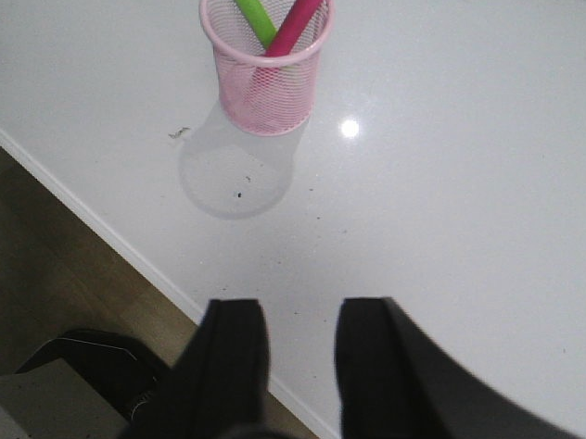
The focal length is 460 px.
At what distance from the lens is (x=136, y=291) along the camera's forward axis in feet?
3.793

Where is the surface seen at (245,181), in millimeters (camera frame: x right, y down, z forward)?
(-39, -31, 369)

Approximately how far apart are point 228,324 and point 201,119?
1.014 feet

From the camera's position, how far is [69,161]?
366 mm

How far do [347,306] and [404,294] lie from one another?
247 mm

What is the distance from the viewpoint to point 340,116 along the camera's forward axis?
0.396 m

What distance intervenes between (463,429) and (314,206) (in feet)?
0.982

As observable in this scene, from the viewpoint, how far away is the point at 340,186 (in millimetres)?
373

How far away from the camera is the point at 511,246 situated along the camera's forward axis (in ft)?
1.198

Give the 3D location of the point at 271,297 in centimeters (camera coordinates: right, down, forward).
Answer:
(-1.6, 5.8, 34.0)

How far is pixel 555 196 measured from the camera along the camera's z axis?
0.383 metres

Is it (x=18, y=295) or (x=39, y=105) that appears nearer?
(x=39, y=105)

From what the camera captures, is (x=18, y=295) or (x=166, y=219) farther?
(x=18, y=295)

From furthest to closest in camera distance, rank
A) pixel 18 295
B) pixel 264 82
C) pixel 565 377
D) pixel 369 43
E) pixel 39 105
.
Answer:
pixel 18 295, pixel 369 43, pixel 39 105, pixel 565 377, pixel 264 82

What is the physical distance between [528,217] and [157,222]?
0.974ft

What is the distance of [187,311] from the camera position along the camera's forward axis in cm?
33.5

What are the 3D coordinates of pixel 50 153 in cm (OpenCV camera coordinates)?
(-19.4, -5.3, 36.7)

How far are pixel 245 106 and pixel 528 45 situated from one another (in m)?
0.286

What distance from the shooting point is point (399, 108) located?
15.84 inches

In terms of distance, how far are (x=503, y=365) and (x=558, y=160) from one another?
0.601 feet

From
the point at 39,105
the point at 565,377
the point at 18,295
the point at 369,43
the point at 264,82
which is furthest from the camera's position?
the point at 18,295

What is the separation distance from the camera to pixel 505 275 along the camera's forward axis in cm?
35.7
